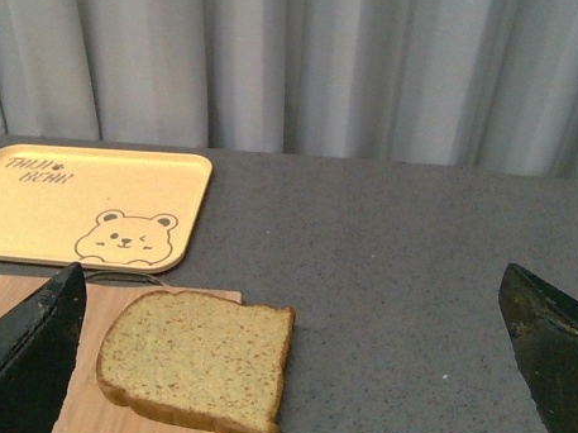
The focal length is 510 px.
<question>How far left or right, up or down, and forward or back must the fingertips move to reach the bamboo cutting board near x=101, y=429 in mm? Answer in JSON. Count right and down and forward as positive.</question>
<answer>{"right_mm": -107, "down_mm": 270, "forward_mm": 135}</answer>
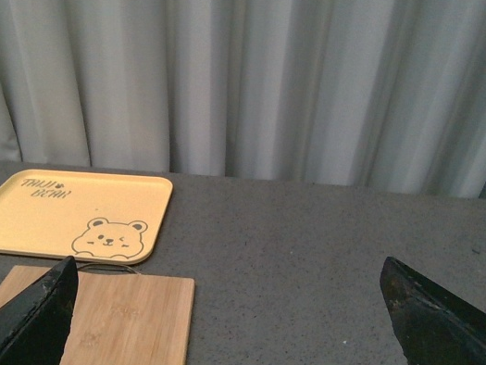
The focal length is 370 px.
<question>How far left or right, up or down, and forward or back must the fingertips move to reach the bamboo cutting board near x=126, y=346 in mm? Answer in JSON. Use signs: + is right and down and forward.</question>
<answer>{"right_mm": -75, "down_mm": 262, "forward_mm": 166}</answer>
